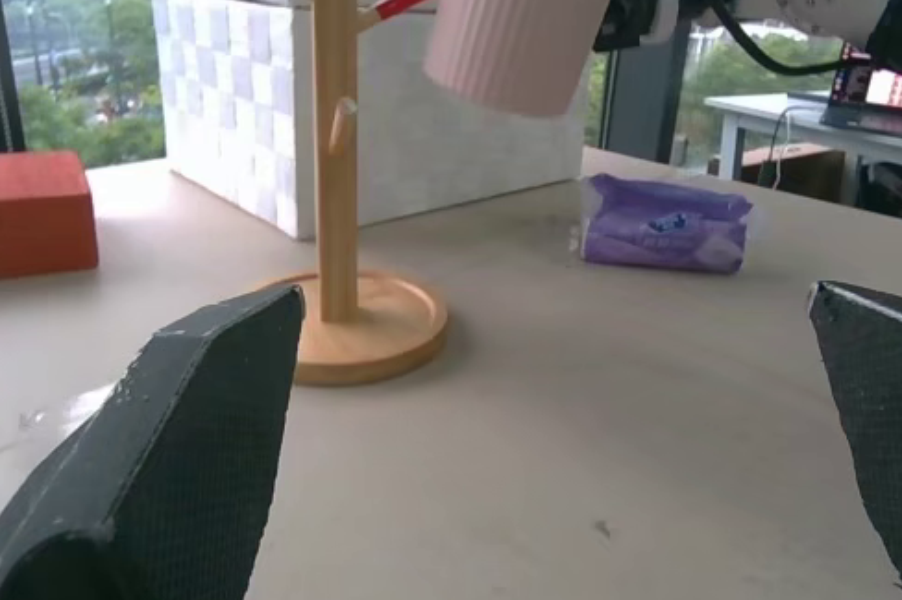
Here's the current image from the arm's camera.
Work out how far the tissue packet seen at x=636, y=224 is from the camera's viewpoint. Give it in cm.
51.1
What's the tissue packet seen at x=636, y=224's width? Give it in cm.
5.9
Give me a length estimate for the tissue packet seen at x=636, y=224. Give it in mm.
115
